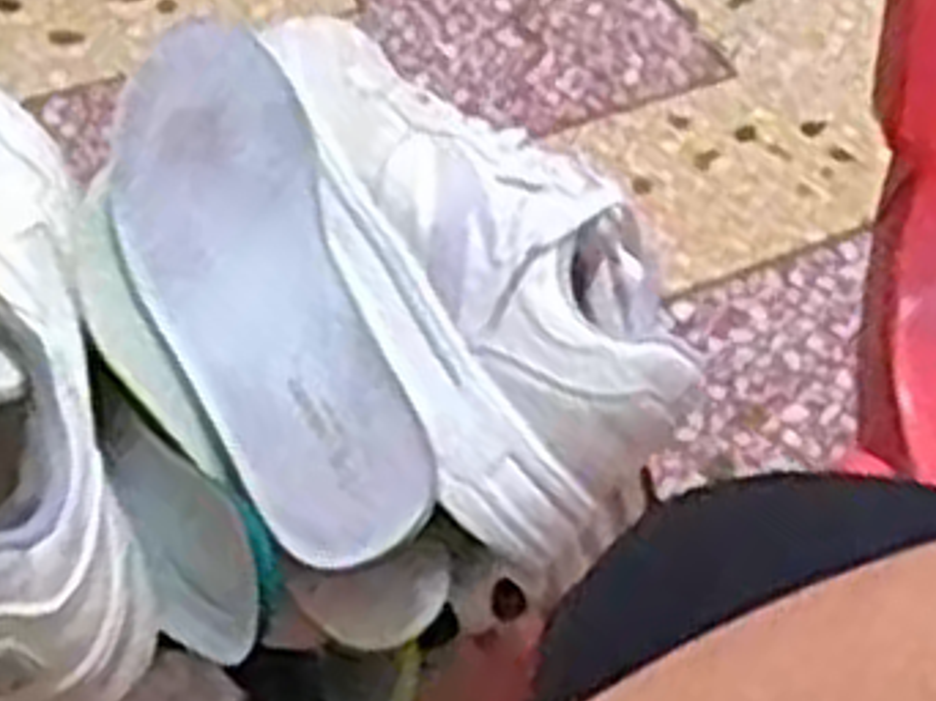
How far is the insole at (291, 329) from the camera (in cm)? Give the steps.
Edges: (160, 43), (357, 568)
Real span ~ 21.0 cm
Span in pixels = sqrt((357 - 160)**2 + (568 - 43)**2) = 561 px
Focal length ~ 1920 px
Depth = focal length * real span / span in pixels = 1920 * 21.0 / 561 = 71.9 cm
